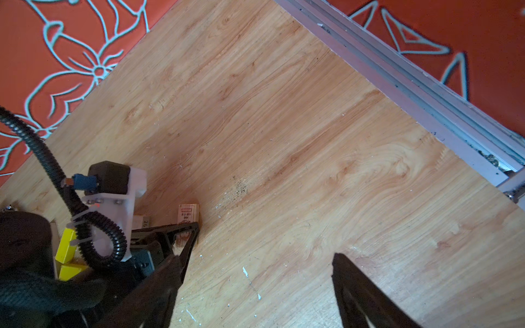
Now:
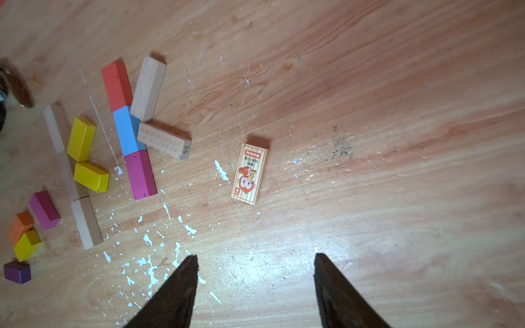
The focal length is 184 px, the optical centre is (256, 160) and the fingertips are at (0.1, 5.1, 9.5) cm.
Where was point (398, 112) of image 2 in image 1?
[263, 157]
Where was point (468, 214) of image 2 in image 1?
[318, 204]
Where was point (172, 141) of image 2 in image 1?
[135, 220]
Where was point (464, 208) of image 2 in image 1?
[315, 201]
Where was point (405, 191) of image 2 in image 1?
[282, 202]
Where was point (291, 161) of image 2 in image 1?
[214, 208]
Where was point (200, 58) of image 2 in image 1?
[152, 161]
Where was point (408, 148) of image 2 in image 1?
[275, 176]
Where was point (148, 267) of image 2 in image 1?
out of view
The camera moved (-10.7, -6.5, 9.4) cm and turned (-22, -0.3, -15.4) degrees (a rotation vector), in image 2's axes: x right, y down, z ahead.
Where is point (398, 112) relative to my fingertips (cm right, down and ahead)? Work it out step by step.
In image 1: (263, 157)
Lens distortion: small
Corrected for the turn = (263, 157) rotated by (22, 0.3, 15.4) degrees = (275, 85)
Parallax in x = 275 - 398 = -123 px
Pixels from centre = 275 - 256 = 19 px
Depth = (focal length * move right - pixels from centre * move ahead) / parallax = (184 * (-10.7) - 19 * 9.4) / (-123) = (-1968.8 - 178.6) / (-123) = -2147.4 / (-123) = 17.5 cm
Right of the camera ~ 13.5 cm
Down from the camera ~ -4.2 cm
Offset = (right, down, depth) - fingertips = (13.5, -4.2, 17.5) - (0.1, 5.1, 9.5) = (13.4, -9.3, 8.0) cm
Between the fingers? no
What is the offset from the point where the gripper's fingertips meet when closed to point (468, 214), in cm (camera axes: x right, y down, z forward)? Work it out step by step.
In image 1: (318, 204)
Lens distortion: small
Corrected for the turn = (318, 204) rotated by (22, 0.3, 15.4) degrees = (313, 148)
Parallax in x = 313 - 468 = -155 px
Pixels from centre = 313 - 256 = 57 px
Depth = (focal length * move right - pixels from centre * move ahead) / parallax = (184 * (-10.7) - 57 * 9.4) / (-155) = (-1968.8 - 535.8) / (-155) = -2504.6 / (-155) = 16.2 cm
Right of the camera ~ 18.7 cm
Down from the camera ~ 4.5 cm
Offset = (right, down, depth) - fingertips = (18.7, 4.5, 16.2) - (0.1, 5.1, 9.5) = (18.6, -0.6, 6.7) cm
Between the fingers? no
